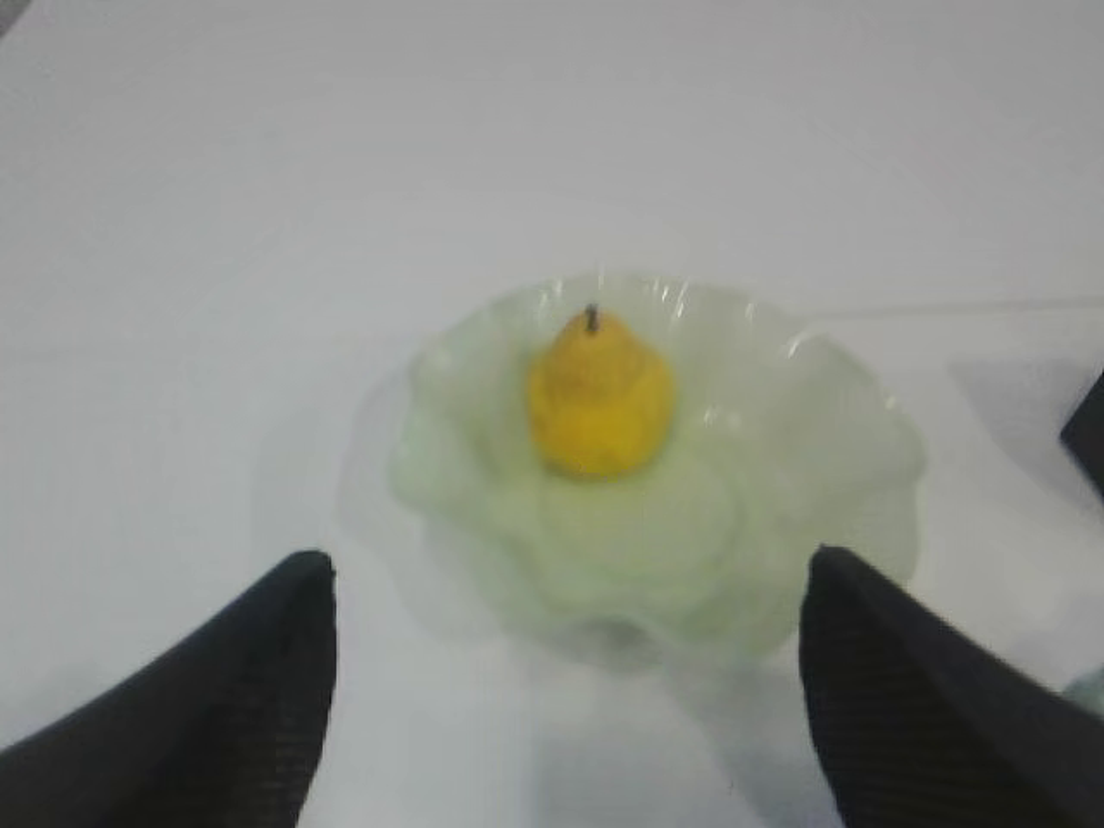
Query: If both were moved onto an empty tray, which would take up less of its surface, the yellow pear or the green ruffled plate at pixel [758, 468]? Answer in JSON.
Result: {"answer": "the yellow pear"}
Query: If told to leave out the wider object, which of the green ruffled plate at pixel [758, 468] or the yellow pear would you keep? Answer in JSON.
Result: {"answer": "the yellow pear"}
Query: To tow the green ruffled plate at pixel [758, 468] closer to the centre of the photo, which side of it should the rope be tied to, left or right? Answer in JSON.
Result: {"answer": "left"}
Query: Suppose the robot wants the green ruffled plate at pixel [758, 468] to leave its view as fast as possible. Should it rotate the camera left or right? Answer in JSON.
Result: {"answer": "left"}
